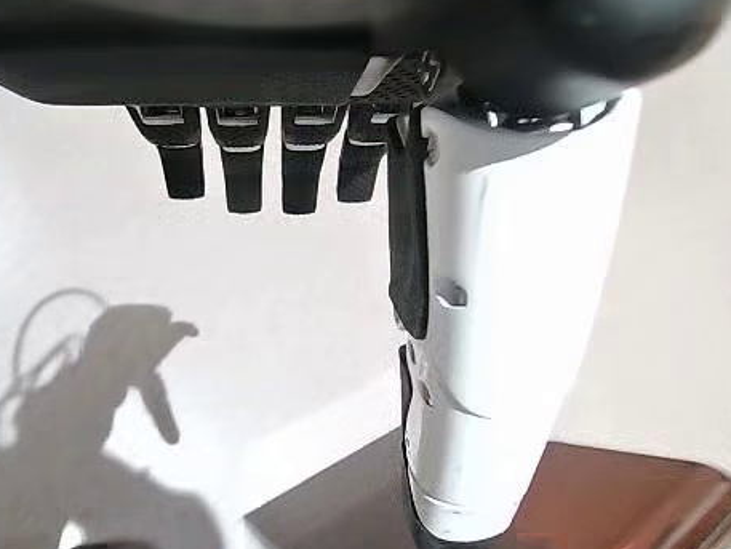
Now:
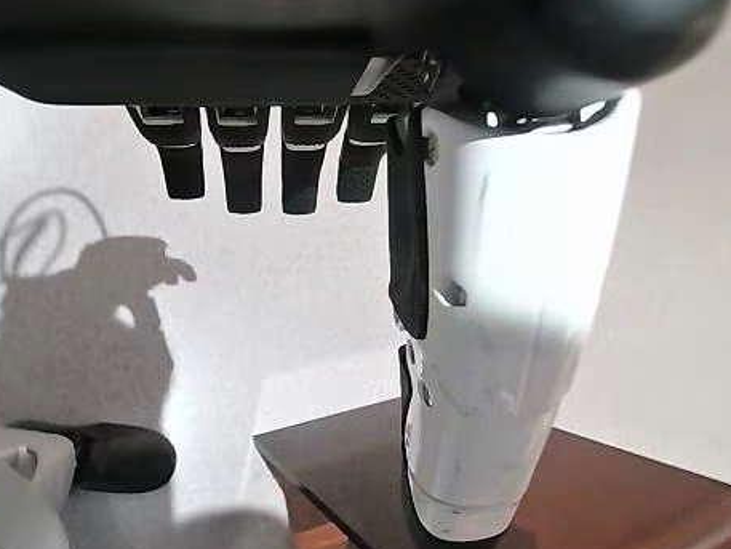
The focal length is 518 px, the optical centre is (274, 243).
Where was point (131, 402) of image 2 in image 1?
[105, 514]
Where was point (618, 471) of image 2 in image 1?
[595, 473]
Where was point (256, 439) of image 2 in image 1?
[248, 518]
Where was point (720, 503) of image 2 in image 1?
[693, 483]
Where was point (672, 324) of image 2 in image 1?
[635, 306]
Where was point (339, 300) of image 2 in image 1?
[304, 357]
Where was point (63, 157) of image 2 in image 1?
out of view
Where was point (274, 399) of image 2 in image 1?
[257, 475]
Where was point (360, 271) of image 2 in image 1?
[318, 323]
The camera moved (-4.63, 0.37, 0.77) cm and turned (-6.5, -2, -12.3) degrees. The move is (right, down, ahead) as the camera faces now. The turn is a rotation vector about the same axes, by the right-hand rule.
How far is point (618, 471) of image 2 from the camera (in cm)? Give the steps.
Same point in image 1: (595, 473)
Lens distortion: small
With the camera's turn undone = (595, 473) rotated by (6.5, 2, 12.3) degrees = (555, 472)
Disparity in x = 555 - 618 = -63 px
Pixels from centre = 555 - 274 = 281 px
Depth = (focal length * move right - pixels from centre * move ahead) / disparity = (518 * (-4.63) - 281 * 0.77) / (-63) = (-2398.34 - 216.37) / (-63) = -2614.71 / (-63) = 41.5 cm
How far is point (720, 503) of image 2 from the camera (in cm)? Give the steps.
Same point in image 1: (693, 483)
Lens distortion: small
With the camera's turn undone = (693, 483) rotated by (6.5, 2, 12.3) degrees = (646, 502)
Disparity in x = 646 - 720 = -74 px
Pixels from centre = 646 - 274 = 372 px
Depth = (focal length * move right - pixels from centre * move ahead) / disparity = (518 * (-4.63) - 372 * 0.77) / (-74) = (-2398.34 - 286.44) / (-74) = -2684.78 / (-74) = 36.3 cm
